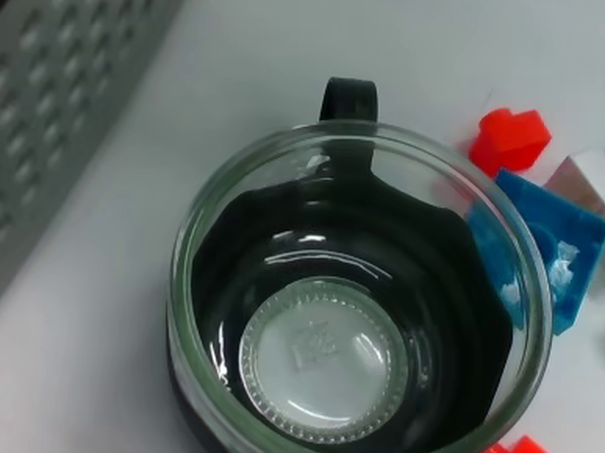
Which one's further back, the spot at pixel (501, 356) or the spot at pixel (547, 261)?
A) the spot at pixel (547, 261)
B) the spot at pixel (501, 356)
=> A)
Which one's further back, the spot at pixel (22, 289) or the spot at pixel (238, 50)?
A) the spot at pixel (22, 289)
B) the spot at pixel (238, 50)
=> B)
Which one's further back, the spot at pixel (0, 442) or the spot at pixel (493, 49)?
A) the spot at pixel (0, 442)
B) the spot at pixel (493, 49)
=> B)
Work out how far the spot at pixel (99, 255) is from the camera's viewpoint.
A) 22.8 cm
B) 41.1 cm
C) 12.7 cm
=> A)
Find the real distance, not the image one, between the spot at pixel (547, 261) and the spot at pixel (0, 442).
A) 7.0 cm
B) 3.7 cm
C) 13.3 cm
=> C)
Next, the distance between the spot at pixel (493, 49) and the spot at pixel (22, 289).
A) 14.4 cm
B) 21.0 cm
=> A)
